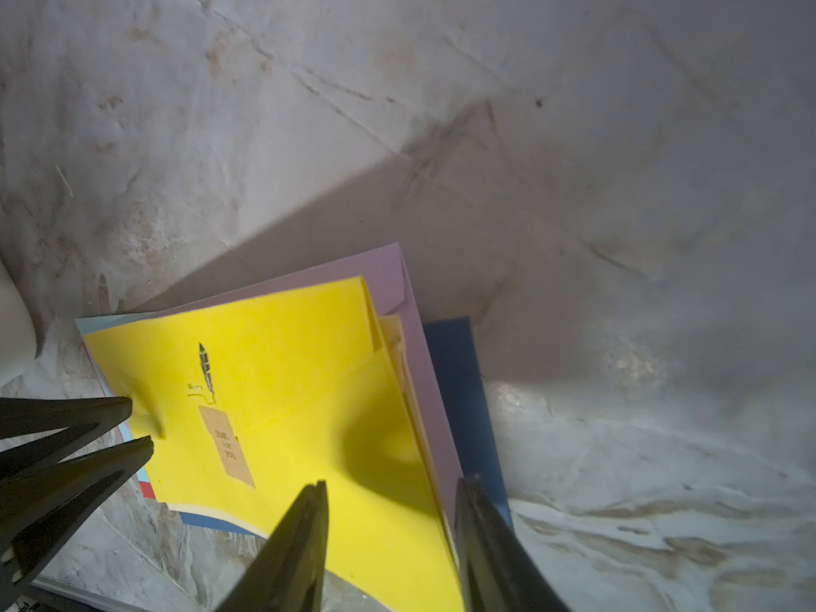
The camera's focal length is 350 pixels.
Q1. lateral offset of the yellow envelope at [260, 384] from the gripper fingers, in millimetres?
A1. Left by 49 millimetres.

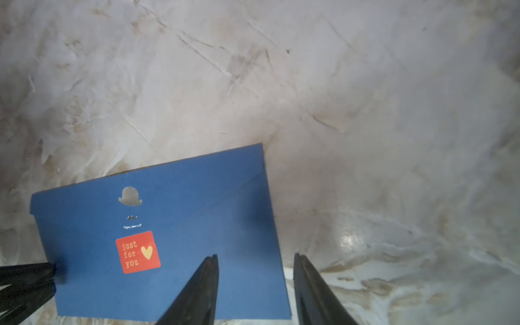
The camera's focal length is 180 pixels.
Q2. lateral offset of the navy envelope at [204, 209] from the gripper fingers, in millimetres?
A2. Left by 37 millimetres.

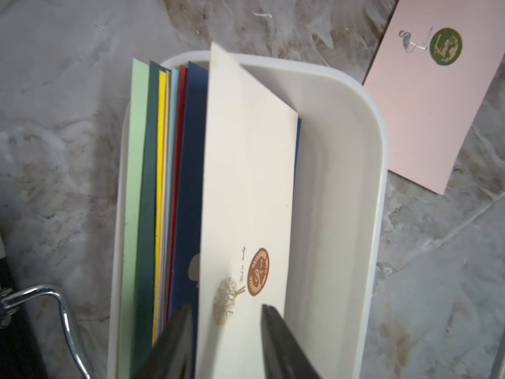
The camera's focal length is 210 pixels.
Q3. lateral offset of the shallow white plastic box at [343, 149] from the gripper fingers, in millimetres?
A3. Right by 84 millimetres.

